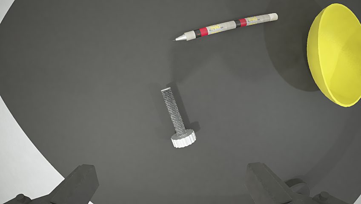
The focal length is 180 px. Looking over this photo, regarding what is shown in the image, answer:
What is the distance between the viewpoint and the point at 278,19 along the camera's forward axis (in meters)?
0.207

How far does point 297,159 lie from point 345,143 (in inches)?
5.81

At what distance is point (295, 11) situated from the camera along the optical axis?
20.6 centimetres

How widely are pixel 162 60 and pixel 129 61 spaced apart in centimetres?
4.1

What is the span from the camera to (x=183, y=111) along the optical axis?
0.723 ft

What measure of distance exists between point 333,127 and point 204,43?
0.279m

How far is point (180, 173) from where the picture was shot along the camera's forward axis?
23.4 cm

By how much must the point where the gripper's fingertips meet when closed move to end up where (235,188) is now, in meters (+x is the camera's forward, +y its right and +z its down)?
(0.155, 0.089, 0.093)

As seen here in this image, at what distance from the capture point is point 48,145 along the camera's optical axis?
0.218 m

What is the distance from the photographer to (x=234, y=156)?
9.22 inches

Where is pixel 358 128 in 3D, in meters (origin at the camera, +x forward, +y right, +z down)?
(0.248, 0.395, 0.058)

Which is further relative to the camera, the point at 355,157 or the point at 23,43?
the point at 355,157

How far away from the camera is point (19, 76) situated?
0.199 metres

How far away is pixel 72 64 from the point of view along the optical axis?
0.203 meters

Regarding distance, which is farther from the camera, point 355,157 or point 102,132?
point 355,157

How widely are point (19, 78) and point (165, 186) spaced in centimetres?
28.3

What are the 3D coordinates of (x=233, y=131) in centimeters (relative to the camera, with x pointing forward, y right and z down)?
(22.8, 7.1, 4.0)

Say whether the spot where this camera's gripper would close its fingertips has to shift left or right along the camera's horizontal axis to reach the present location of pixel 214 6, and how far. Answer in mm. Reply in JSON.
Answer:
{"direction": "right", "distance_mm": 49}

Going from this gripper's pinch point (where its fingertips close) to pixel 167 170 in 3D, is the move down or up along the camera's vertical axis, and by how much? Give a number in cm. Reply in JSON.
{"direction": "down", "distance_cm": 5.2}

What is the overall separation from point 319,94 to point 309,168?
5.42 inches

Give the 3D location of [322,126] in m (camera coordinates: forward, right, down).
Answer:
(0.238, 0.246, 0.042)

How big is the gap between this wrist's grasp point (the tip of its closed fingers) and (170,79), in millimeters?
143

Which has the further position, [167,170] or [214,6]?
[167,170]

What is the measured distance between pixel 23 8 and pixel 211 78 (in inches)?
12.69

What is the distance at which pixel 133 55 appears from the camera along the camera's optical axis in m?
0.206
